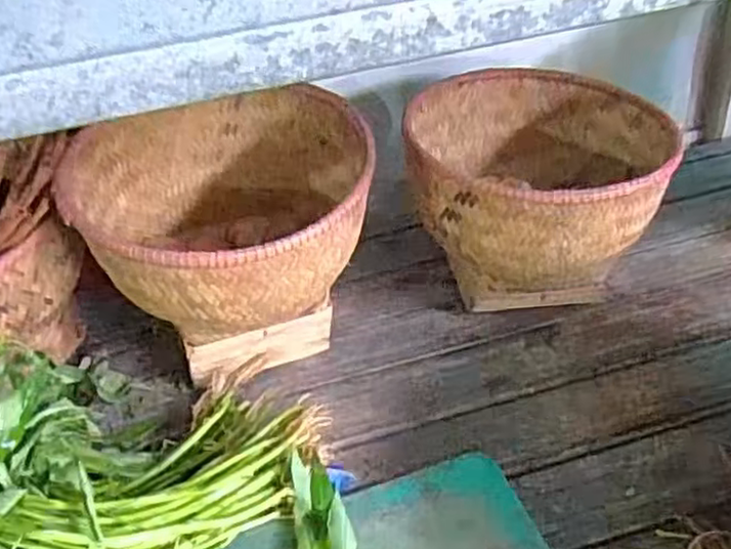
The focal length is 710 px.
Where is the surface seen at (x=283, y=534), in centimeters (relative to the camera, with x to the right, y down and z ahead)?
(-6.4, 20.0, 54.5)

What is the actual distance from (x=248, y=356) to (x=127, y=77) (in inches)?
18.87

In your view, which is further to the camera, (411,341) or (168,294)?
(411,341)

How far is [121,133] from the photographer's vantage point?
0.696 m

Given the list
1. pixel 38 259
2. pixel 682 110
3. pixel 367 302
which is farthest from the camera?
pixel 682 110

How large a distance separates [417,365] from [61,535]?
34.6 cm

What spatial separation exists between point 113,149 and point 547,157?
485 mm

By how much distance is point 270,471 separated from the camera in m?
0.554

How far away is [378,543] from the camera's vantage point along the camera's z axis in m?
0.533

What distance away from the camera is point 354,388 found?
0.675m

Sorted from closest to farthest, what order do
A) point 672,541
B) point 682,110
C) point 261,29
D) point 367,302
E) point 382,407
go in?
1. point 261,29
2. point 672,541
3. point 382,407
4. point 367,302
5. point 682,110

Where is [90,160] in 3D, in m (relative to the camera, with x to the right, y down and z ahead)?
(-0.254, -0.105, 0.654)

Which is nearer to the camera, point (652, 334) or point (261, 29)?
point (261, 29)

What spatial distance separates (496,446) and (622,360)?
16.6 cm

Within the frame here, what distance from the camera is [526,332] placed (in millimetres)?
720

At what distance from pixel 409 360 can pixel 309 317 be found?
0.108 metres

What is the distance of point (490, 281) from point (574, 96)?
0.244m

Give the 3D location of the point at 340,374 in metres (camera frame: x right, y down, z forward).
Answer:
(-0.025, 0.098, 0.697)

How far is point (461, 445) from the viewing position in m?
0.616

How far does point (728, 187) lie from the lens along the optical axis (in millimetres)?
884

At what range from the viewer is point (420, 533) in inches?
21.19

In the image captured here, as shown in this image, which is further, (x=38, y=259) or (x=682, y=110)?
(x=682, y=110)

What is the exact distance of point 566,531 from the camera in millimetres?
542
